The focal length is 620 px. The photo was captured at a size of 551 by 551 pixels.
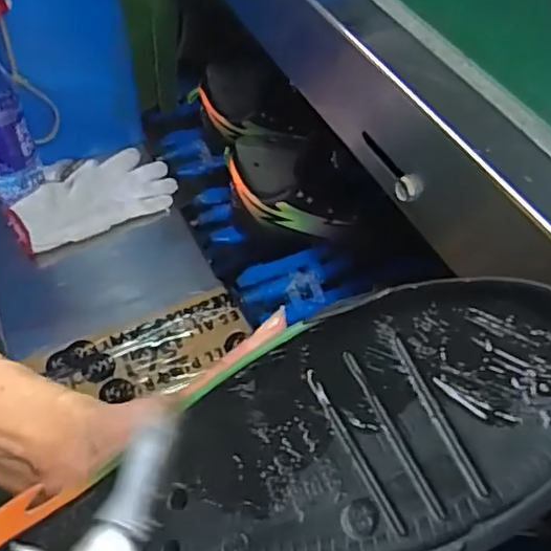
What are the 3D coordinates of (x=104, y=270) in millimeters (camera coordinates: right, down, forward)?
(-208, -7, 758)

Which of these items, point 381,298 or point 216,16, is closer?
point 381,298

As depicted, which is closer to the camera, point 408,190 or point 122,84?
point 408,190

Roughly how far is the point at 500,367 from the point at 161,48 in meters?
0.764

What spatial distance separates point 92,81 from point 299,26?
0.465m

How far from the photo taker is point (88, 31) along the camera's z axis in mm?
761

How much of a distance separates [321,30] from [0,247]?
0.533 meters

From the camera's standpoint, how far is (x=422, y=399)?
24.7 centimetres

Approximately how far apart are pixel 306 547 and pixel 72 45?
2.334 feet

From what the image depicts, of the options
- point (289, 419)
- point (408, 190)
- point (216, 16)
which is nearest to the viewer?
point (289, 419)

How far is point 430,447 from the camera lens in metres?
0.239

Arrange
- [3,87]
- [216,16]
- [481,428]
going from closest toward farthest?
[481,428] < [3,87] < [216,16]

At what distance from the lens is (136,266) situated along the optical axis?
77.1 cm

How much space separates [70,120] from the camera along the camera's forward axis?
0.830 m

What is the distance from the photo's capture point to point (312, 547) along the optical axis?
23.6 centimetres

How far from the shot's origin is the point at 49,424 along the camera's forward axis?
0.298 m

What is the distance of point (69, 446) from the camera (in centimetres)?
29.2

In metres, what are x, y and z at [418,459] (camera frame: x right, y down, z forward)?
(0.054, 0.069, 0.239)

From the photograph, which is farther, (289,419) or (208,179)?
(208,179)

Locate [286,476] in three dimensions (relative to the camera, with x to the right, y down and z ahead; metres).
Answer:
(0.005, 0.080, 0.253)

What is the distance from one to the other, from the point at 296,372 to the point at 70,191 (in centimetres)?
59.3

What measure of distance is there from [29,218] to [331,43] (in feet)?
1.573

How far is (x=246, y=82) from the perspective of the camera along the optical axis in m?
0.821
